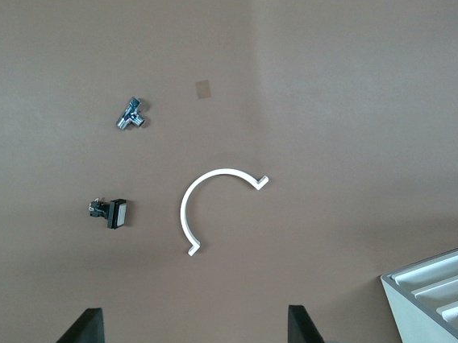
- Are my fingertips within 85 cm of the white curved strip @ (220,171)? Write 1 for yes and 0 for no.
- 1
